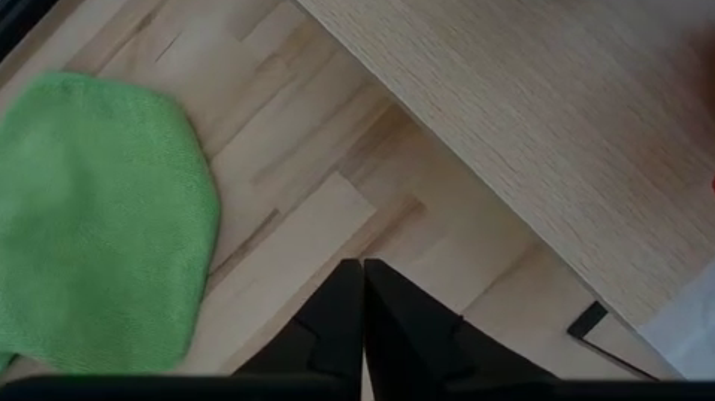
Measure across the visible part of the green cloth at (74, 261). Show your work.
Real size ≈ 19.6 cm
Edge pixels: (16, 355), (174, 102)
Size in the image = sqrt((174 - 16)^2 + (355 - 102)^2) = 298 px
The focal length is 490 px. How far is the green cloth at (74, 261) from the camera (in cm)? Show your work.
Depth = focal length * real size / size in the image = 490 * 19.6 / 298 = 32.2 cm
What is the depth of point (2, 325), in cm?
30.3
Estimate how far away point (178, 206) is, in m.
0.350
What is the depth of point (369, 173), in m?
0.348
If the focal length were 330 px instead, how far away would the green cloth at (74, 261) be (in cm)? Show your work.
Depth = focal length * real size / size in the image = 330 * 19.6 / 298 = 21.7 cm
